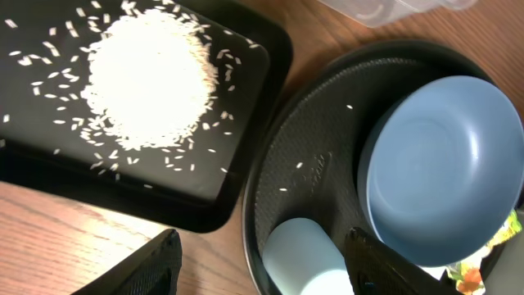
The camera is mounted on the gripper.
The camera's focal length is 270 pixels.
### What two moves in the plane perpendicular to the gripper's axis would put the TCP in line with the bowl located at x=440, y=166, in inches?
The sideways and vertical offset from the gripper's axis to the bowl located at x=440, y=166 is 8.5 inches to the right and 3.5 inches down.

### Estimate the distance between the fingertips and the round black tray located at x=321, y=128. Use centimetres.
Around 20.0 centimetres to the round black tray located at x=321, y=128.

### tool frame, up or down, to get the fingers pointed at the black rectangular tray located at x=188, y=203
To aim directly at the black rectangular tray located at x=188, y=203, the end effector must shift, in its own frame, down.

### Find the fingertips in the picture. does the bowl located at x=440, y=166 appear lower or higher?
The bowl located at x=440, y=166 is higher in the picture.

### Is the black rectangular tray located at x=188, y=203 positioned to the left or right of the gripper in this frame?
That's left.

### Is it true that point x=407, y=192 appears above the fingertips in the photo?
Yes.

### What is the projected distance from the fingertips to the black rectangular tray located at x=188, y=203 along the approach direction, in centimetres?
Something like 13.5 centimetres.

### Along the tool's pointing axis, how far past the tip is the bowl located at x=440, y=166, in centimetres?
20.7 centimetres along the approach axis.

